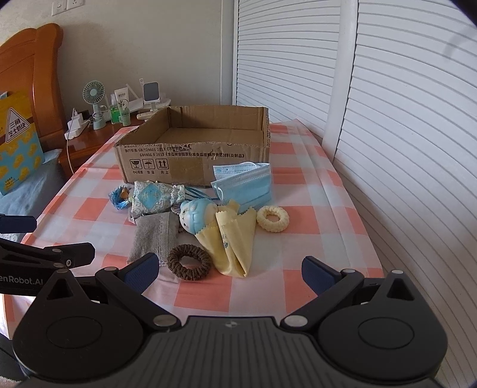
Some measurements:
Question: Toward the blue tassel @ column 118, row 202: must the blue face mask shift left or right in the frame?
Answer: left

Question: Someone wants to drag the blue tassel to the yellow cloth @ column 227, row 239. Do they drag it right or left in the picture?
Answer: right

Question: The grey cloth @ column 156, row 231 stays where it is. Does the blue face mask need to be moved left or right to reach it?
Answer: left

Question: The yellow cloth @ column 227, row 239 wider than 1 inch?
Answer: yes

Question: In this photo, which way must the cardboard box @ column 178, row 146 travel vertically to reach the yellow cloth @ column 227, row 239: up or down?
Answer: down

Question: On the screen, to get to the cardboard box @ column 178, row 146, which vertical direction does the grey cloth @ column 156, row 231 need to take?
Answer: up

